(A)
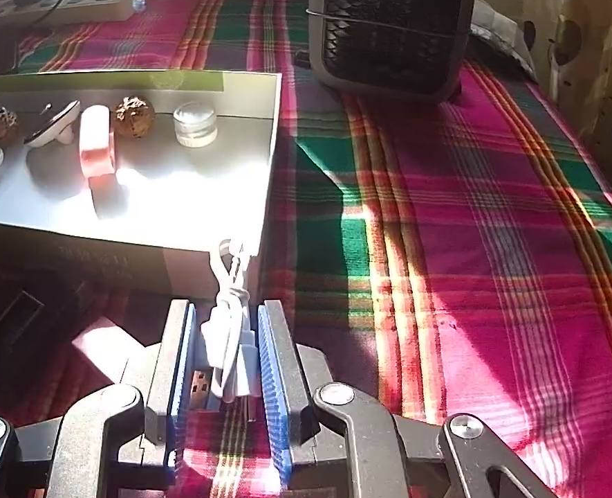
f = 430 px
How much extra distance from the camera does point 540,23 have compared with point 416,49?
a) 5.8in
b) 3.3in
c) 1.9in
a
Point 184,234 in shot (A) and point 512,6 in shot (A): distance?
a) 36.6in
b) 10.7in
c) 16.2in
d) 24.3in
d
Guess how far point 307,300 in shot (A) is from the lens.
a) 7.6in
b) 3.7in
a
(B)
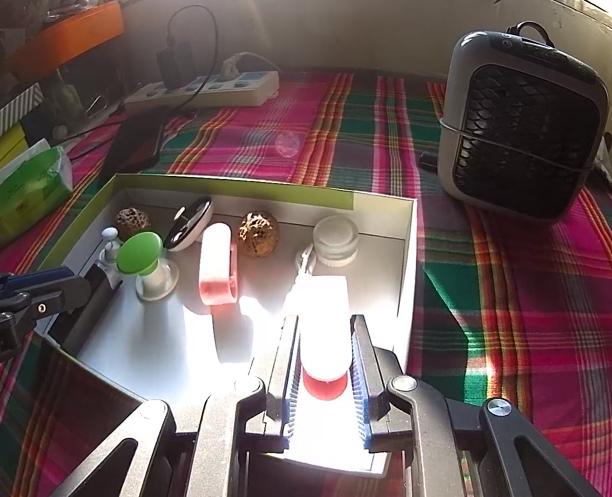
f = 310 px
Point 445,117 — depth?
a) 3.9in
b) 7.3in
b
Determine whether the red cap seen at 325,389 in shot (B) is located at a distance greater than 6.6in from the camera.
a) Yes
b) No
b
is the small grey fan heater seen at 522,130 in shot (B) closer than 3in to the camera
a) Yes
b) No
b
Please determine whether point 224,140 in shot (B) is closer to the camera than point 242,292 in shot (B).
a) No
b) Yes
a
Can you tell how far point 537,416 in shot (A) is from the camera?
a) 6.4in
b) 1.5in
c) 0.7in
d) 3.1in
a
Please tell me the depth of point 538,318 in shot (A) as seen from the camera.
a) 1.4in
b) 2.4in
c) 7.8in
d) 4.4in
c
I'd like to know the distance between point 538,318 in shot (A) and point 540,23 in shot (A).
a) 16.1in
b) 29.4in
a
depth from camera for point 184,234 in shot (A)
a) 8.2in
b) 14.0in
a
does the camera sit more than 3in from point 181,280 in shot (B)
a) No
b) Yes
b
